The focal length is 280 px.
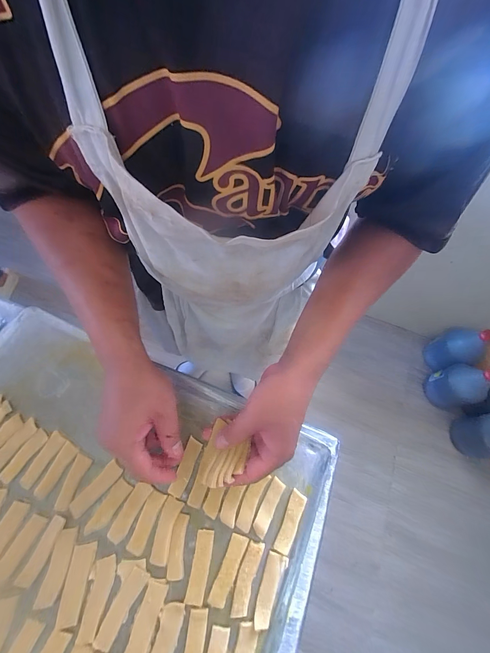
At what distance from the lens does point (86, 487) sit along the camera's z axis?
1.010 ft

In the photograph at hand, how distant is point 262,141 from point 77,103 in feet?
0.327

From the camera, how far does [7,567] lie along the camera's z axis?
0.277 meters

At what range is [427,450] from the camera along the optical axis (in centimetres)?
122.2

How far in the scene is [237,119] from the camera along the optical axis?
144 millimetres

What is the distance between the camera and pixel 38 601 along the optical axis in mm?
267

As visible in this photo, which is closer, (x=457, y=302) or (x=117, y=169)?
(x=117, y=169)

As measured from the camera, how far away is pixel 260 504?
30.8 cm

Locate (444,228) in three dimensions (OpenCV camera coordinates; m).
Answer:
(0.193, -0.095, 0.272)

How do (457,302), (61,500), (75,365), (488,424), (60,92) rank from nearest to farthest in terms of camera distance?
(60,92), (61,500), (75,365), (488,424), (457,302)

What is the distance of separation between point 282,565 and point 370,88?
39.0 centimetres

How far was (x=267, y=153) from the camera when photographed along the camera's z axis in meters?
0.157

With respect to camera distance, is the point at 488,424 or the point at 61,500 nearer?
the point at 61,500

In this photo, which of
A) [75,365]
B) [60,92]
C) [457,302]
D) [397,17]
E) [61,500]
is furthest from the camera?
[457,302]

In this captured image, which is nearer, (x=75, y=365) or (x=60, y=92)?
(x=60, y=92)

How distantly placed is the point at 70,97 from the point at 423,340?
5.167ft

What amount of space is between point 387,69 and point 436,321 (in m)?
1.507

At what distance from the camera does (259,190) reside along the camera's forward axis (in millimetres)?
179

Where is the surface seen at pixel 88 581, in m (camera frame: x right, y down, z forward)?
(-0.154, 0.250, 0.275)

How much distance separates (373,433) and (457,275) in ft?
2.824

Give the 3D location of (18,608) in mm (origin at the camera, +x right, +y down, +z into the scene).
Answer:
(-214, 267, 265)

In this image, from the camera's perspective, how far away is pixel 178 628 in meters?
0.262

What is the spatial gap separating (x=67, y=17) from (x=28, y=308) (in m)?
0.375
